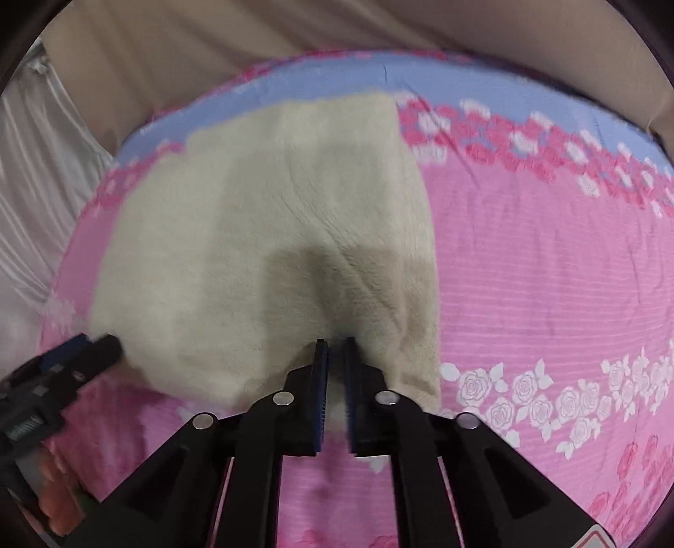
Estimate the camera's range to point 353,491.
A: 62 millimeters
B: 115 millimeters
B
What is the direct line distance between point 215,110 and point 250,141?
A: 255 millimeters
B: 423 millimeters
A
How far off is point 250,141 from whoever took this picture?
A: 44 millimeters
B: 361 millimeters
C: 89 millimeters
D: 179 millimeters
D
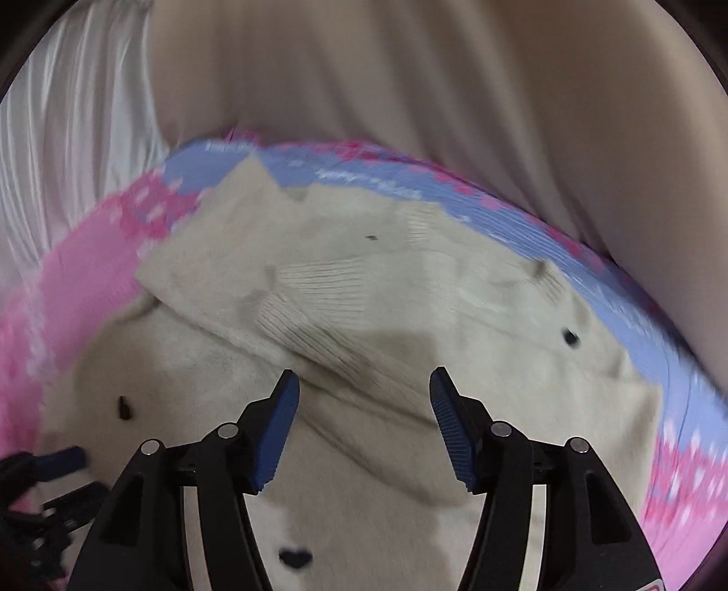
Estimate the camera's range to point 525,281.
A: 130 millimeters
B: 247 millimeters
B
What is the direct line distance between point 524,116 and point 223,154?
A: 287 millimeters
B: 461 millimeters
B
How far off is point 223,154 from whoever took this picture?
A: 388 millimeters
B: 625 millimeters
A
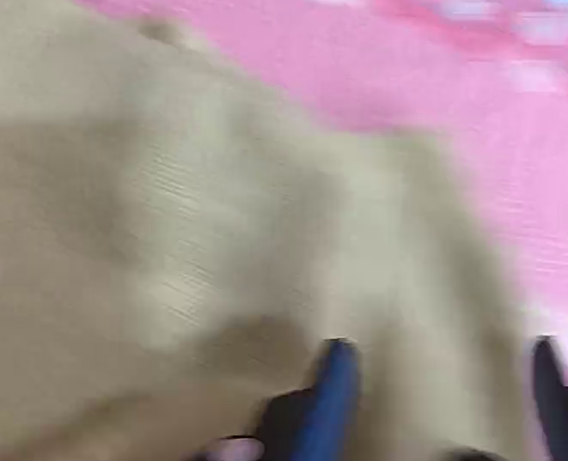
Estimate the camera's range to point 116,336.
A: 337 millimeters
B: 186 millimeters
B
What is the direct line distance between point 30,433 and point 359,124?
A: 327 millimeters
B: 214 millimeters
B
How far off is point 473,143 from whoever took this picture?
A: 633 millimeters
B: 316 millimeters
C: 1267 millimeters
D: 2536 millimeters
B
